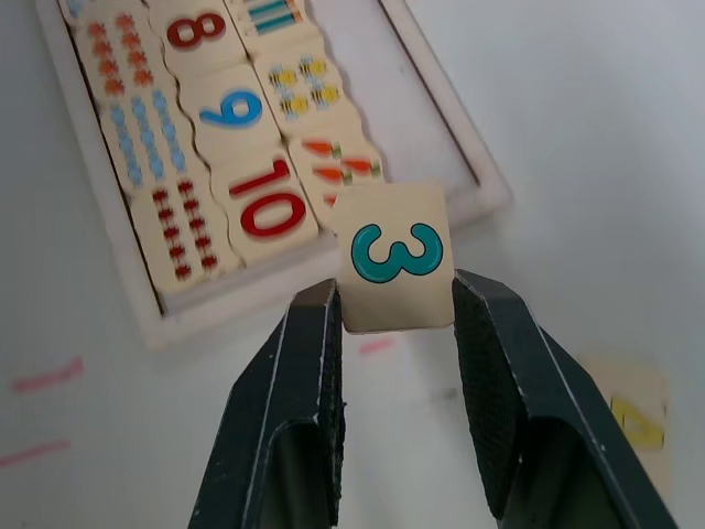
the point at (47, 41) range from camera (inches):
6.3
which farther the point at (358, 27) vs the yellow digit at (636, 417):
point at (358, 27)
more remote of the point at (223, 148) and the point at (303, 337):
point at (223, 148)
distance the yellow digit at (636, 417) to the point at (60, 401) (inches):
7.1
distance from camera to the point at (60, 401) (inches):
5.2
